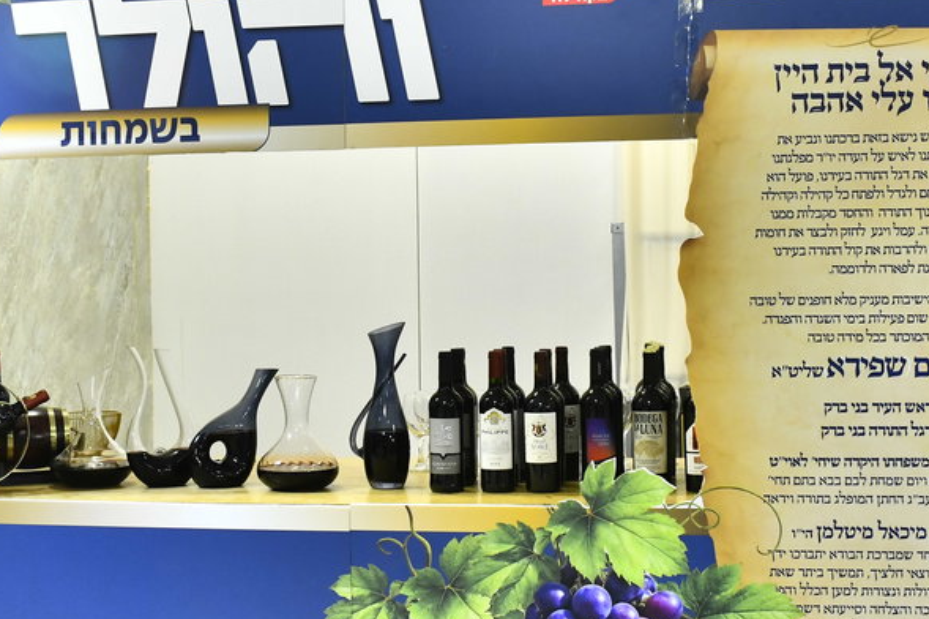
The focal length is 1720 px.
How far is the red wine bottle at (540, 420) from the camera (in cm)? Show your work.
Edges: (541, 348), (543, 493)
Physical size ≈ 30.9 cm
Apparent size = √((543 − 541)² + (493 − 348)²) = 145 px
Depth = focal length × physical size / apparent size = 1720 × 30.9 / 145 = 366.5 cm
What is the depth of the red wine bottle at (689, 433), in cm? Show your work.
Edges: (685, 385), (696, 495)
Physical size ≈ 23.4 cm
Apparent size = √((696 − 685)² + (495 − 385)²) = 111 px
Depth = focal length × physical size / apparent size = 1720 × 23.4 / 111 = 362.6 cm
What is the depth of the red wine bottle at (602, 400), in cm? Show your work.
Edges: (602, 344), (602, 462)
Physical size ≈ 25.4 cm
Apparent size = 462 − 344 = 118 px
Depth = focal length × physical size / apparent size = 1720 × 25.4 / 118 = 370.2 cm
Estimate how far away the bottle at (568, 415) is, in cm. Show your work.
Edges: (563, 346), (575, 485)
Physical size ≈ 31.2 cm
Apparent size = √((575 − 563)² + (485 − 346)²) = 140 px
Depth = focal length × physical size / apparent size = 1720 × 31.2 / 140 = 383.3 cm
